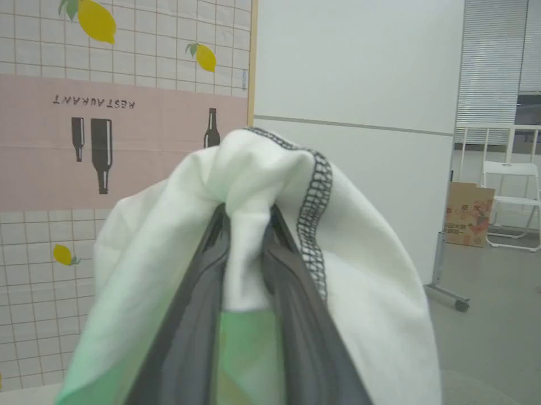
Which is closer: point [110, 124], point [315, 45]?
point [110, 124]
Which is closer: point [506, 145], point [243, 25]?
point [243, 25]
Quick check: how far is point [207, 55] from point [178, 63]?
7.8 centimetres
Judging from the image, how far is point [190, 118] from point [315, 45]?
63.9 centimetres
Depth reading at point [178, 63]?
63.7 centimetres
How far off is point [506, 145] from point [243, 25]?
343.1 centimetres
